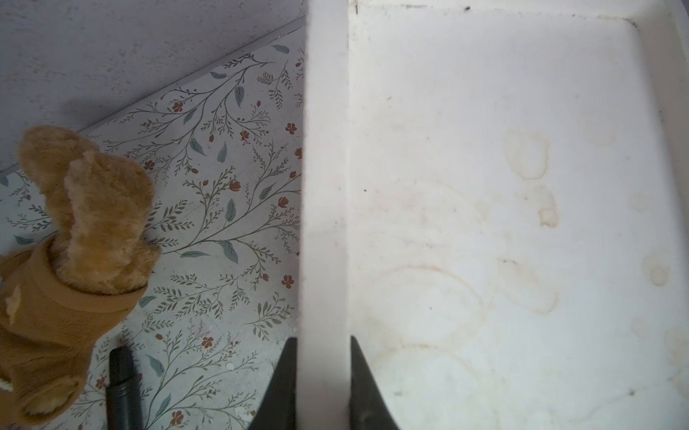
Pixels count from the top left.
1. Using depth, how far is the surface at <327, 192> from the surface at <257, 257> (cm)? Reply in plain English.
From the surface at <327, 192> to the surface at <257, 257> it is 27.6 centimetres.
2. Can you tell me which is farther away, the surface at <346, 119> or the surface at <249, 202>? Reply in plain English.
Seen from the camera, of the surface at <346, 119> and the surface at <249, 202> the further one is the surface at <249, 202>.
3. How far into the scene is the surface at <257, 257>, counting from the camera (cm)? Reply in plain English.
The surface at <257, 257> sits 32.9 centimetres from the camera.
4. Depth of the surface at <395, 165> from the viewer (cm)? Reply in plain English.
The z-distance from the camera to the surface at <395, 165> is 11.6 centimetres.
5. Between the surface at <327, 192> and the surface at <133, 217>, what's closest to the camera? Reply in plain English.
In the depth comparison of the surface at <327, 192> and the surface at <133, 217>, the closer one is the surface at <327, 192>.
6. Where along the depth axis is the surface at <104, 322>, counting from the camera (cm)? Reply in plain English.
The image puts the surface at <104, 322> at a depth of 25.6 centimetres.
7. How far does the surface at <249, 202> sit from the surface at <346, 119> (cm)? Reply in plain English.
Going straight from the surface at <346, 119> to the surface at <249, 202> covers 28.4 centimetres.
